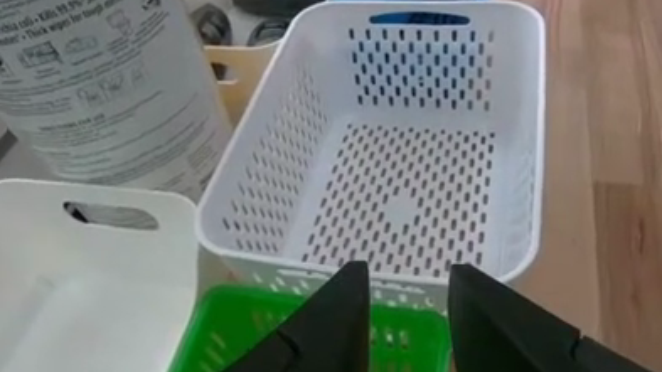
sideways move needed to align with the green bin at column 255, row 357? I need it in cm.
Something like 2.3 centimeters left.
